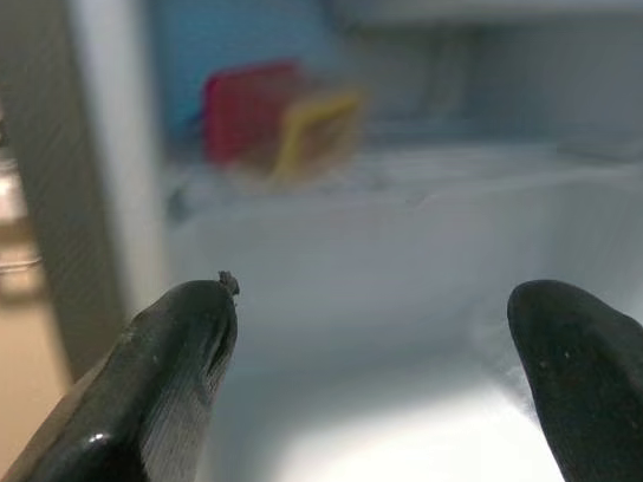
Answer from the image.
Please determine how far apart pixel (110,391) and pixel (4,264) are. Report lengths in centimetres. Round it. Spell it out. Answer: Fifty-seven centimetres
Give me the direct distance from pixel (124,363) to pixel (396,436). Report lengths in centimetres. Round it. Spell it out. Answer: Thirty-two centimetres
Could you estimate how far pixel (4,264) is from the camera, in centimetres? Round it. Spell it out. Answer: Fifty-three centimetres
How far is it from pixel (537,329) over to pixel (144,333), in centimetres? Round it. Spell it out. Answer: Seven centimetres
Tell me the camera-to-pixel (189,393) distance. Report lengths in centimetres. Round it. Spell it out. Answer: Seven centimetres
